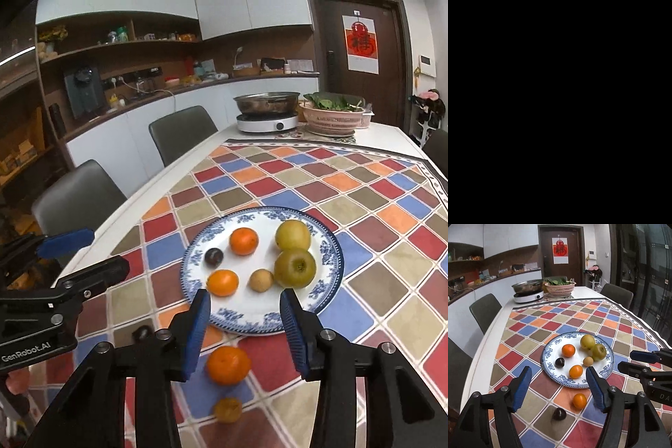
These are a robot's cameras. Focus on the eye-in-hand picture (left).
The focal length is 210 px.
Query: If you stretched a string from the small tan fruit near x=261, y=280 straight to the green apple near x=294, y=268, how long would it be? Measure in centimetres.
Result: 4.1
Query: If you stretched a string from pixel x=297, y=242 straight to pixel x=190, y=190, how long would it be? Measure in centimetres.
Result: 31.0
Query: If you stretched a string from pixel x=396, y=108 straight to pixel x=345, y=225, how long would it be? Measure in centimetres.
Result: 226.5
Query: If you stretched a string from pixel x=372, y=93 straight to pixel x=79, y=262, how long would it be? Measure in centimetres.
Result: 251.8
